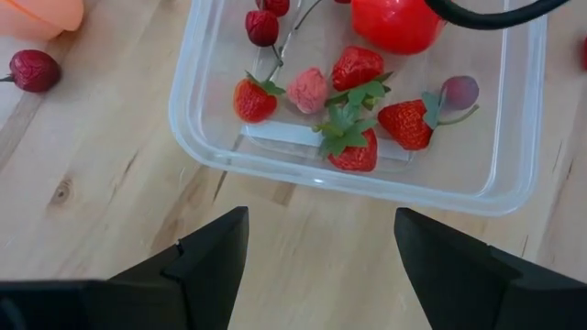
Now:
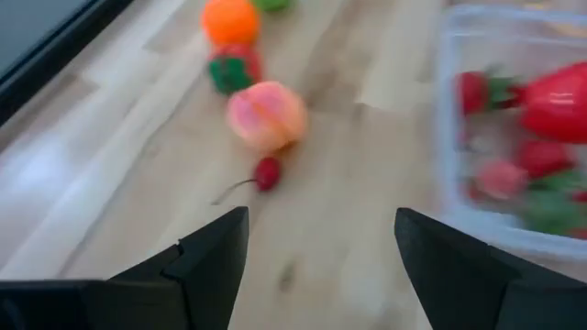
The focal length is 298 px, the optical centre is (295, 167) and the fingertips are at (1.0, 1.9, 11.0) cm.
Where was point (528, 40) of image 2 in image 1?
out of view
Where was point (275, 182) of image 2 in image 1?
[54, 82]
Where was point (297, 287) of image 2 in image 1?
[73, 203]
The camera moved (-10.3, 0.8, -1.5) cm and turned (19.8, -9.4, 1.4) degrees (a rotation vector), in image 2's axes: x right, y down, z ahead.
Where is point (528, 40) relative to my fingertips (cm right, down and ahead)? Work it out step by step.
Match in image 1: out of view, so can't triangulate
Depth by eye ≈ 21.4 cm
Right of the camera ≈ 17.0 cm
Down from the camera ≈ -9.3 cm
Offset = (right, down, depth) - fingertips = (17.0, -9.3, 21.4) - (1.0, 1.9, 11.0) = (16.0, -11.2, 10.4) cm
If I closed now, would that point be between the fingertips? no
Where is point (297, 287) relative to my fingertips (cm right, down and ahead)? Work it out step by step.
Match in image 1: (73, 203)
Lens distortion: small
With the camera's turn undone = (73, 203) rotated by (-19.8, 9.4, -1.4) degrees = (125, 312)
Disparity in x = 125 - 297 = -172 px
Pixels from centre = 125 - 295 = -170 px
Depth = (focal length · move right - pixels from centre · move ahead) / disparity = (298 · (-10.3) - (-170) · (-1.5)) / (-172) = (-3069.4 - 255) / (-172) = -3324.4 / (-172) = 19.3 cm
Right of the camera = (x - centre x) · depth / focal length = (297 - 295) · 19.3 / 298 = 0.1 cm
Down from the camera = (y - centre y) · depth / focal length = (287 - 167) · 19.3 / 298 = 7.8 cm
Offset = (right, down, depth) - fingertips = (0.1, 7.8, 19.3) - (1.0, 1.9, 11.0) = (-0.9, 5.9, 8.3) cm
If I closed now, would that point be between the fingertips? no
